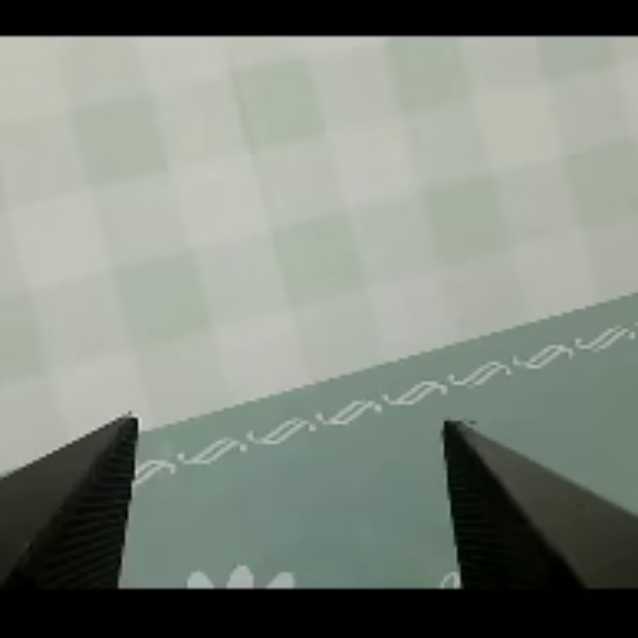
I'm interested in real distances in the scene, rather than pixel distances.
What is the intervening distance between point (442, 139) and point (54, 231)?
197 mm

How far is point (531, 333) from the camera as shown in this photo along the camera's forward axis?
41.1cm

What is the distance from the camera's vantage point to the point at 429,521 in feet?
1.315

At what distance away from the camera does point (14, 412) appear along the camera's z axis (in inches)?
14.48

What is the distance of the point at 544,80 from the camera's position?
1.355 feet

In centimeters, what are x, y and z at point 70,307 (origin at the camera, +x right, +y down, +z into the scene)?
(-11.8, -0.5, 37.3)

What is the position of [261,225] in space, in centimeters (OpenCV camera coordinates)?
(-2.8, -4.6, 38.8)

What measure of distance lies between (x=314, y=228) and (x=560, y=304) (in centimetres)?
13.5

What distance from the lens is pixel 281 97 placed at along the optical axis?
0.390 metres

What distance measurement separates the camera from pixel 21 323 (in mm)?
369

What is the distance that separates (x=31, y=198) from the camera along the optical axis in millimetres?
370

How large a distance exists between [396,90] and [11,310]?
8.54 inches

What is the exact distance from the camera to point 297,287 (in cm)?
39.1

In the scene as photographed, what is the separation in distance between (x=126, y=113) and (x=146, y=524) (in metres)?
0.198

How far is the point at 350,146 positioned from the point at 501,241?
3.62 inches

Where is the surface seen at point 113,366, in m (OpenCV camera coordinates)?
(-0.098, 0.023, 0.376)

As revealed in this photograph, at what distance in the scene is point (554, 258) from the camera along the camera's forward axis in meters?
0.414

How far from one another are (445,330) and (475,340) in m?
0.016
